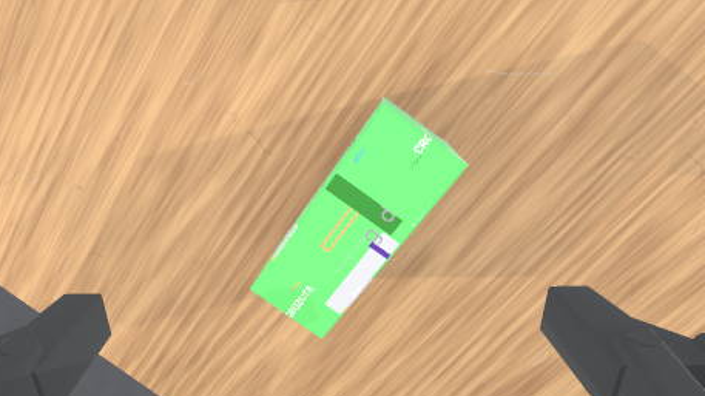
In the wrist cam view, is the box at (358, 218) up or down from where the gripper points, and by how much? Answer: Target offset 0.7 centimetres up.
What planar move lines the claw up with the surface at (512, 56), no forward motion? Answer: 6.8 centimetres right and 5.0 centimetres up to line up with the surface at (512, 56).
which way in the cam pic up or down so the jaws face the surface at (640, 173) Answer: I'd say up.
I need to know whether the surface at (150, 31) is less than 30 centimetres from the hand's fingertips. True or false? Answer: True.
